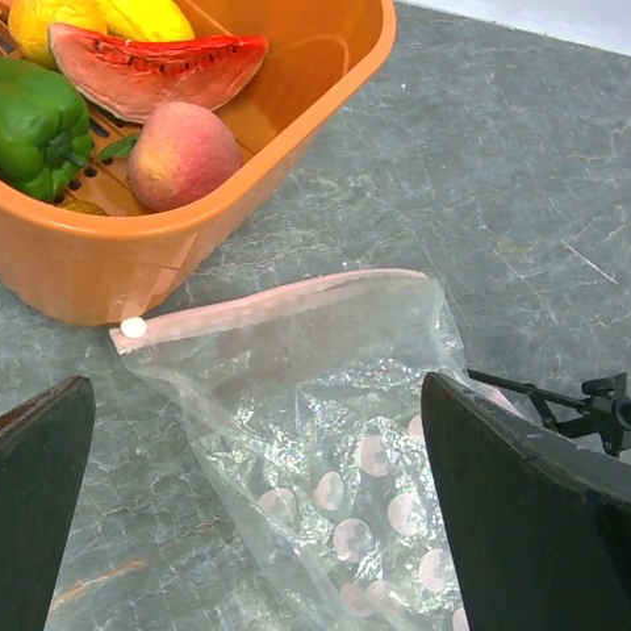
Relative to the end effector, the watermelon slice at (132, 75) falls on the left.
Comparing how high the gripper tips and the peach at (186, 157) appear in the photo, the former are lower.
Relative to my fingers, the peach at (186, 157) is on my left.
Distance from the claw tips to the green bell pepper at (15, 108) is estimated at 26.1cm.
